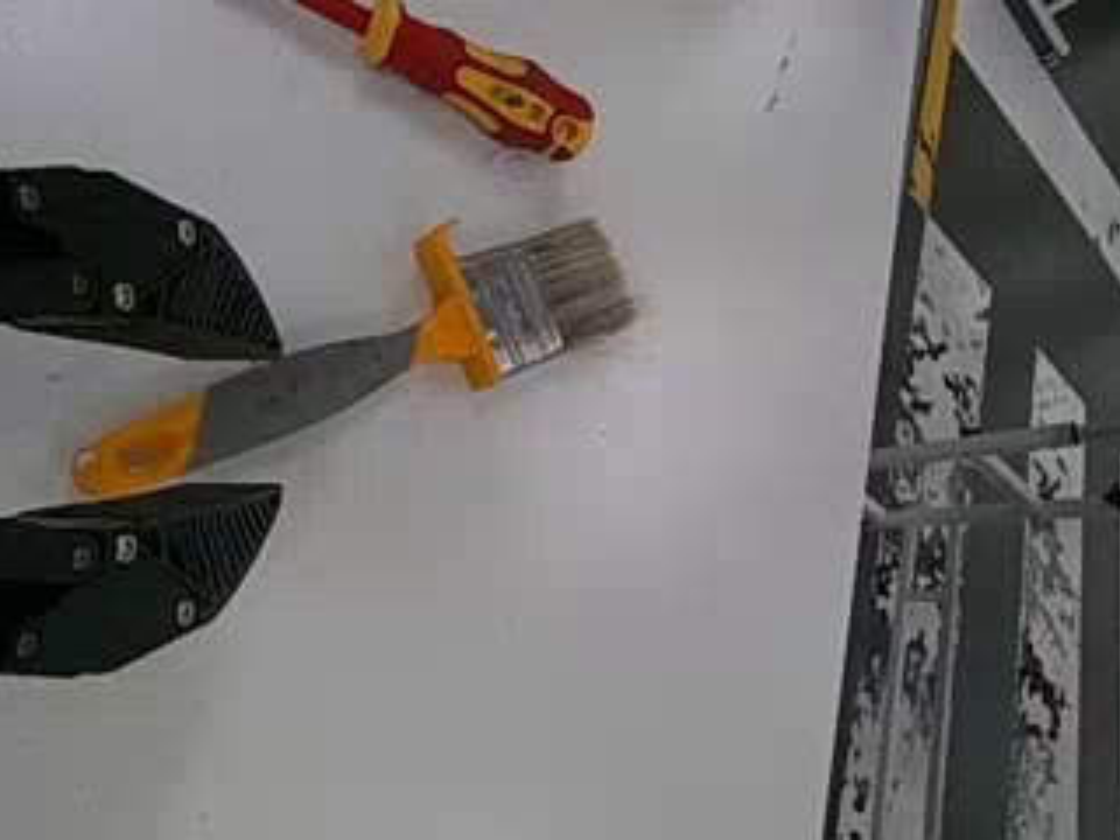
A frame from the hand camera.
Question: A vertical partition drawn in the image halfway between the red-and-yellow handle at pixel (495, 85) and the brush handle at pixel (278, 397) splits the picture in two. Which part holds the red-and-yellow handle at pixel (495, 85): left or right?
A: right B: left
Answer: A

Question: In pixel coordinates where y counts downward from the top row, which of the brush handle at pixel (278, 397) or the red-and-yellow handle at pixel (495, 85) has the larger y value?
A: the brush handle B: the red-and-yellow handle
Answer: A

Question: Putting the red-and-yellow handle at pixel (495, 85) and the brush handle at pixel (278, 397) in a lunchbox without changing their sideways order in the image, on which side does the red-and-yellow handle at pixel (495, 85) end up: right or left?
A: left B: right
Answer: B

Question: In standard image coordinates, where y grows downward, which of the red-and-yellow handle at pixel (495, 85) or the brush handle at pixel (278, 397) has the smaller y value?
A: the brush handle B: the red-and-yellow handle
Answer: B

